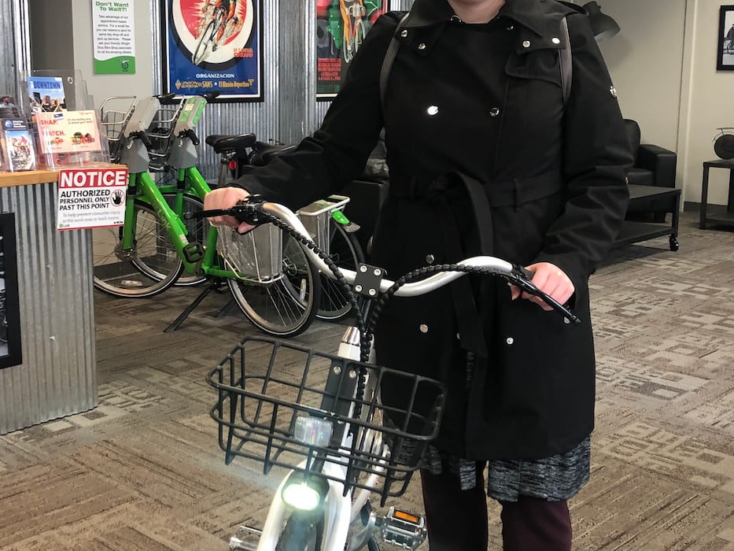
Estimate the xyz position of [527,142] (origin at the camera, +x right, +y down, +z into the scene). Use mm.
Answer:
(282, -234, 1731)

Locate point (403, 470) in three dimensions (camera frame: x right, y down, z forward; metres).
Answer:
(0.04, 0.24, 1.20)

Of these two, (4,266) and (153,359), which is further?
(153,359)

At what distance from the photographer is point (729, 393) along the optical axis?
13.4 ft

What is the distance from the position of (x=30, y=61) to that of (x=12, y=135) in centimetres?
252

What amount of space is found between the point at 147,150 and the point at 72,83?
1.69 meters

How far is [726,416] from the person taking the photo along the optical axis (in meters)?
3.81

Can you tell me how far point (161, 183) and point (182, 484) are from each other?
274cm

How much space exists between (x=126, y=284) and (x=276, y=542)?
422cm

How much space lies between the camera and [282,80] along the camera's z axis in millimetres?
7028

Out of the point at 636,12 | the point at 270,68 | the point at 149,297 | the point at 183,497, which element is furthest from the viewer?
the point at 636,12

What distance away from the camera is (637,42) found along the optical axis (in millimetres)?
9263

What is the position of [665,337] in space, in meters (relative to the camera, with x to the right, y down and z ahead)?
(1.47, 0.30, 4.90)

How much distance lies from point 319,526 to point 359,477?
0.74ft

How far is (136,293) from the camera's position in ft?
17.7

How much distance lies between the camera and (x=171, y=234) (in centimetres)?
509

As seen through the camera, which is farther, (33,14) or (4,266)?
(33,14)

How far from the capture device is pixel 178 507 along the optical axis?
2910mm

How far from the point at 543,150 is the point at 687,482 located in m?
1.84

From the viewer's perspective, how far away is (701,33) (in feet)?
29.1

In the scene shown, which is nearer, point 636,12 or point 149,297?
point 149,297

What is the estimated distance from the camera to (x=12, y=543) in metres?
2.67

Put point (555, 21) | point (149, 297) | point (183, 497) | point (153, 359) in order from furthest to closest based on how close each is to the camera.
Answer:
point (149, 297) > point (153, 359) > point (183, 497) > point (555, 21)
